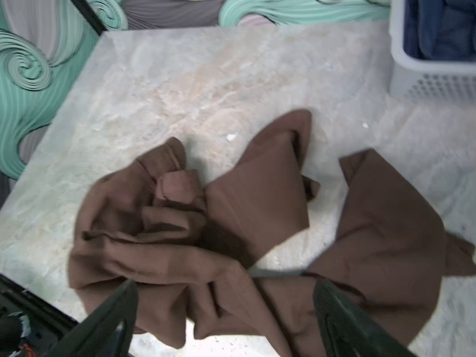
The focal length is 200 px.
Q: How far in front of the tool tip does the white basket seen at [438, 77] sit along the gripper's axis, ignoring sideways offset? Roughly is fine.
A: 0.24m.
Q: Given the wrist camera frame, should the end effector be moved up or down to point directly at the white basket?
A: Up.
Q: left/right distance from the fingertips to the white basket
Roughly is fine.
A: Right by 0.30m.
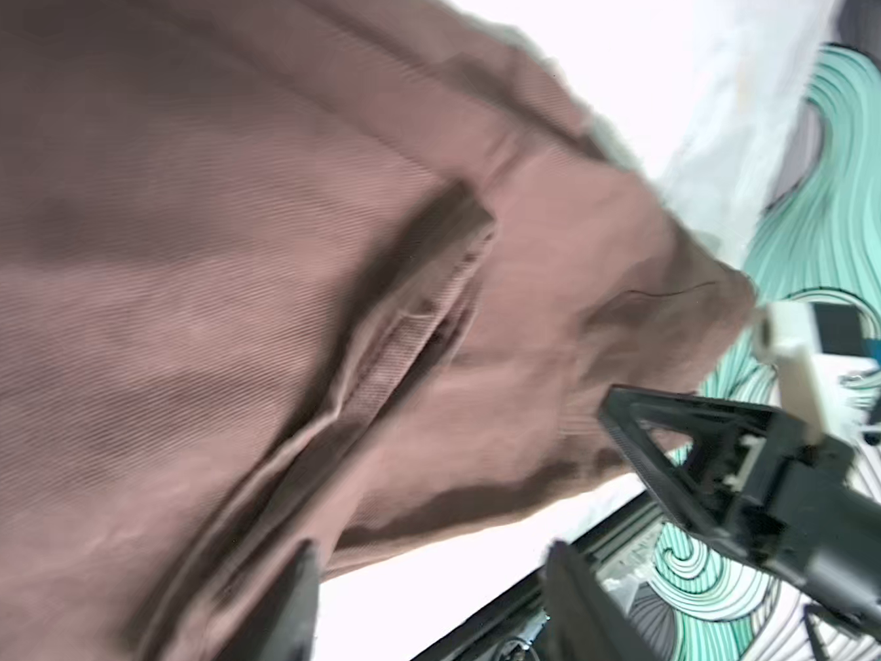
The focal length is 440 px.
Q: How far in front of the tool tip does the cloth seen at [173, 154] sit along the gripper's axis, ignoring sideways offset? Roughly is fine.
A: 0.06m.
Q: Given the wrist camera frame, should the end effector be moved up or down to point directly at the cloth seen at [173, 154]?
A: Up.
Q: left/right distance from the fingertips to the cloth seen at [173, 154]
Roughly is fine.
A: Left by 0.07m.
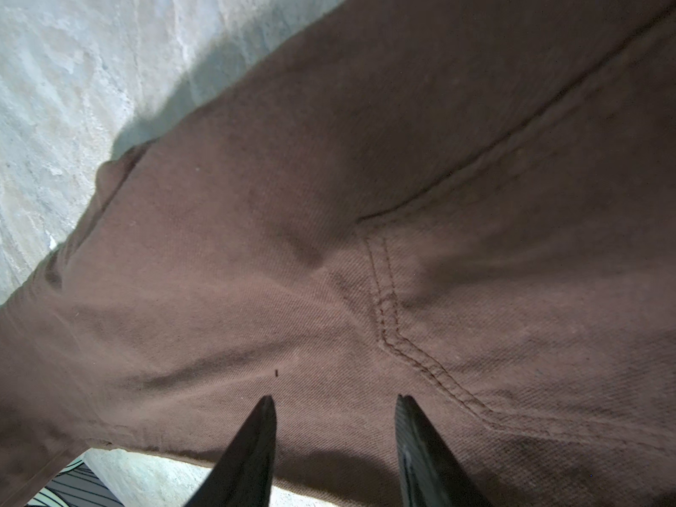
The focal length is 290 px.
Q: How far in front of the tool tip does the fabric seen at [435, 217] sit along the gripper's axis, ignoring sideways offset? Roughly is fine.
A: 0.03m.
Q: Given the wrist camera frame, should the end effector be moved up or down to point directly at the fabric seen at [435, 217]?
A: Up.
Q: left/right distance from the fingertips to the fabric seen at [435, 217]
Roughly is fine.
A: Right by 0.03m.
